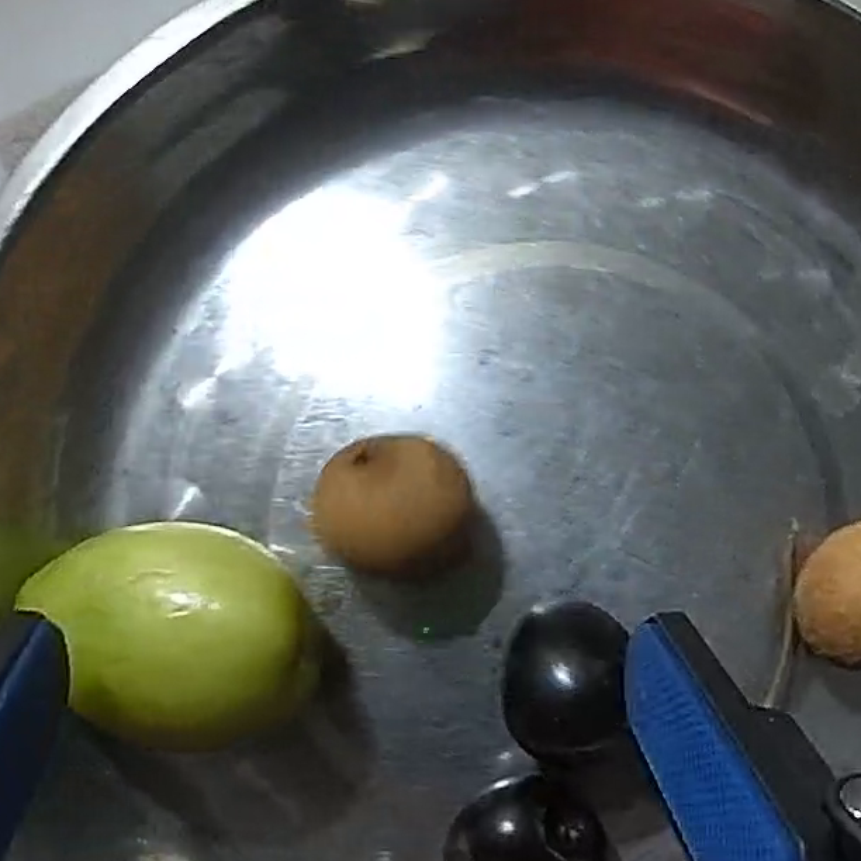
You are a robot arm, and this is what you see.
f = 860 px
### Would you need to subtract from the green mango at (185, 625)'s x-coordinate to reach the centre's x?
no

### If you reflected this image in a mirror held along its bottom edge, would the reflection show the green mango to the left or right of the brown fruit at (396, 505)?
left

